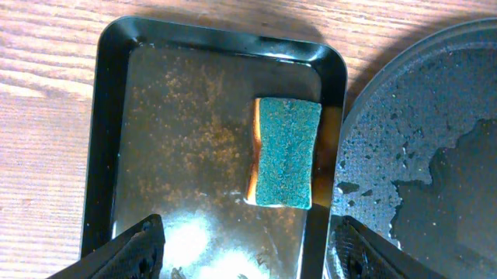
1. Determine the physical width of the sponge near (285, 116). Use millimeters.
~48mm
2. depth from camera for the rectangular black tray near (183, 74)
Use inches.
~8.7in
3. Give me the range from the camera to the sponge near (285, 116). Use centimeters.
~20.1cm
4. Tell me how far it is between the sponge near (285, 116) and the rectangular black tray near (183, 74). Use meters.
~0.096m
